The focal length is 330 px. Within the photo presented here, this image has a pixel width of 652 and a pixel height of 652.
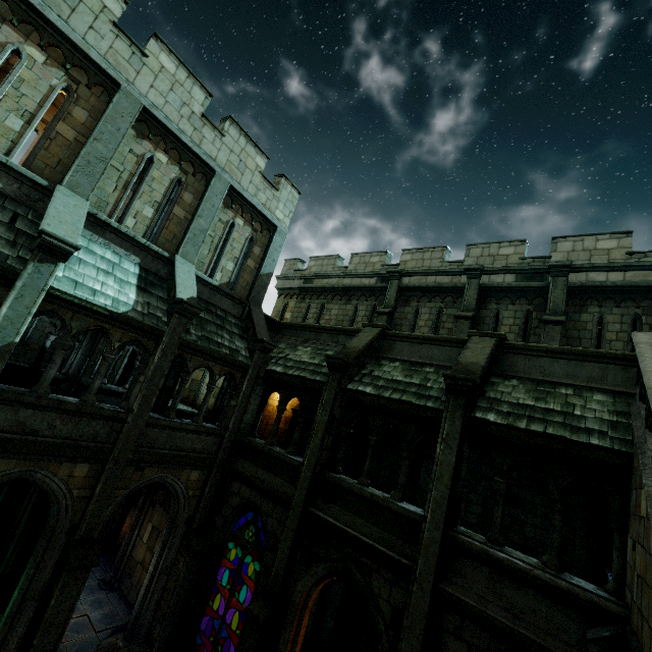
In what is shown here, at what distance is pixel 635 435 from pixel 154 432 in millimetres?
10887

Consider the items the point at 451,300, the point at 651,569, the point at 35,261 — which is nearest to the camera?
the point at 651,569

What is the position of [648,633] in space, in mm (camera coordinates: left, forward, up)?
(-3765, 3807, -3587)

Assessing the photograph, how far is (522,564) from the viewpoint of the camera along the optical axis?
5879 mm

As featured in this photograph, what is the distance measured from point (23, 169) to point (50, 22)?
358 cm

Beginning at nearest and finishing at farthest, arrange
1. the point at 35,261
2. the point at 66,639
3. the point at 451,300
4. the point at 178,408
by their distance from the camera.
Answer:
the point at 35,261, the point at 66,639, the point at 451,300, the point at 178,408

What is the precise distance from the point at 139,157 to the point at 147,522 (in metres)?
12.2

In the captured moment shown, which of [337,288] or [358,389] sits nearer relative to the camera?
[358,389]

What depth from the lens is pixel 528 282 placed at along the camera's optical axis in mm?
12016

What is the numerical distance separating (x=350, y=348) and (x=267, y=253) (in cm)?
575

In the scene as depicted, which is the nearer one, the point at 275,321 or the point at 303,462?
the point at 303,462

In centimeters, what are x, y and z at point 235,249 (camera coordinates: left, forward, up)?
(342, 1237, 292)

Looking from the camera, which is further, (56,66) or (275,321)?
(275,321)

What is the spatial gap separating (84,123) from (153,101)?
82.4 inches

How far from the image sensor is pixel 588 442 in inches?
243

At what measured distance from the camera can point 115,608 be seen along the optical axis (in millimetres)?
10359

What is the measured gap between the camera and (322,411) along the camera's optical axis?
370 inches

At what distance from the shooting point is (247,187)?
40.4 feet

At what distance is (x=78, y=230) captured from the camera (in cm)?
764

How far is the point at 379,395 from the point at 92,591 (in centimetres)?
1158

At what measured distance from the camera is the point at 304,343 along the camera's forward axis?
12695 millimetres

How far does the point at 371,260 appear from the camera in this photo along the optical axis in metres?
16.8

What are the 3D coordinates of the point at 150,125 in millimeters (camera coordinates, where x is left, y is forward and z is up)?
(5210, 9664, 5934)
